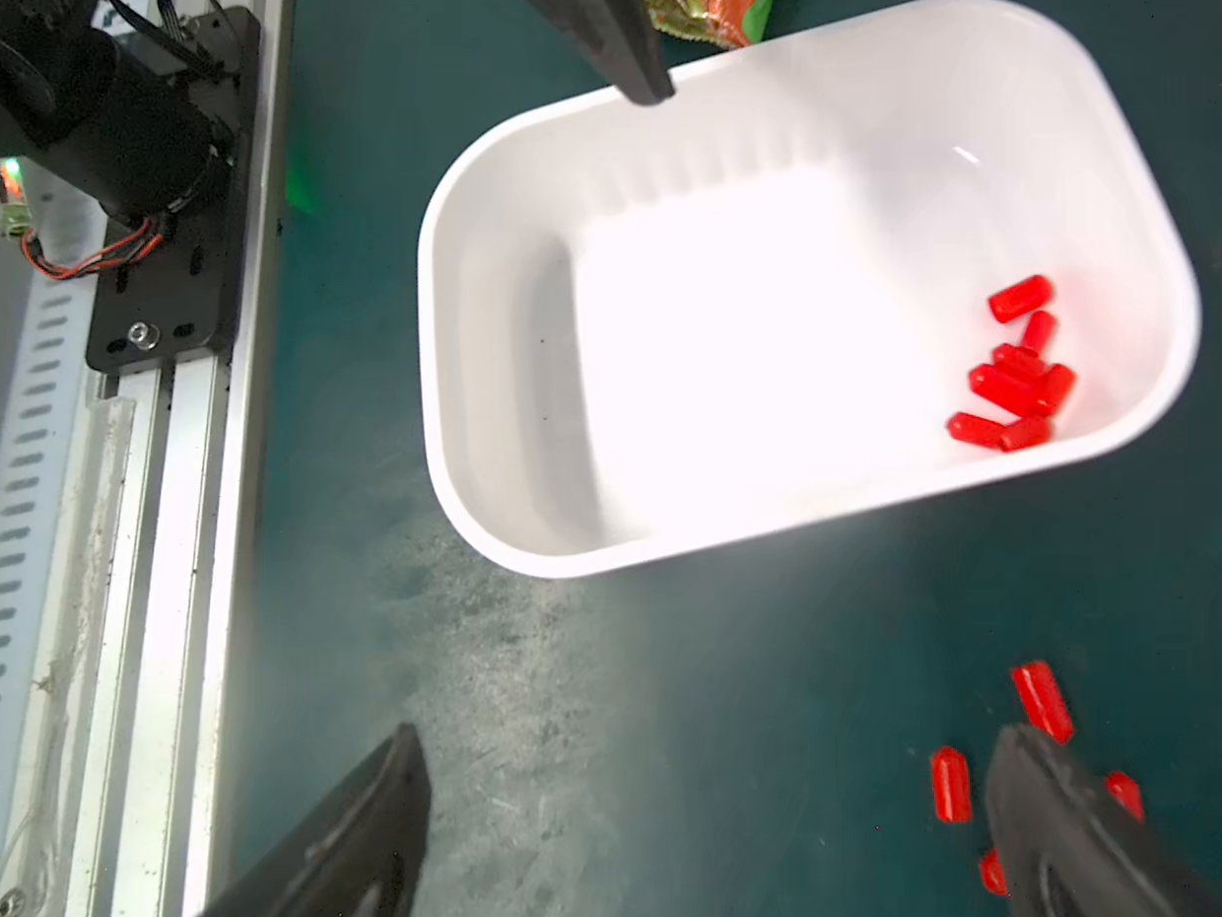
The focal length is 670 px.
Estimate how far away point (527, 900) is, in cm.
23.8
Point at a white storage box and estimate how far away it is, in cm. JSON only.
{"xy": [712, 272], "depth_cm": 30.4}
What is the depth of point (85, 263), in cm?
33.1
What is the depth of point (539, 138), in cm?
26.6
